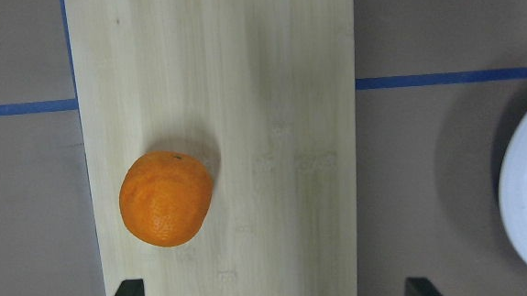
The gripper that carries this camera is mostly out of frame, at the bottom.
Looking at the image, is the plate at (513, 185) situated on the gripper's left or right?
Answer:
Right.
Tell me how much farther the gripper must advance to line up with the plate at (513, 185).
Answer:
186 mm.
